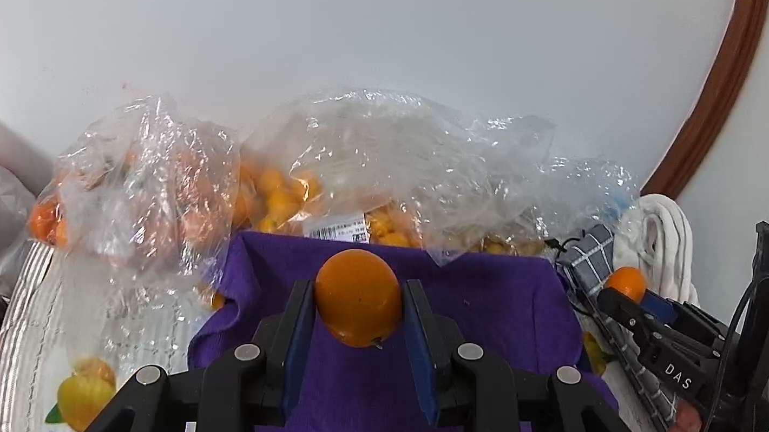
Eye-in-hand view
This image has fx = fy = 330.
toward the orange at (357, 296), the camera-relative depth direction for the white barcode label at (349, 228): closer
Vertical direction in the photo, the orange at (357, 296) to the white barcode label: up.
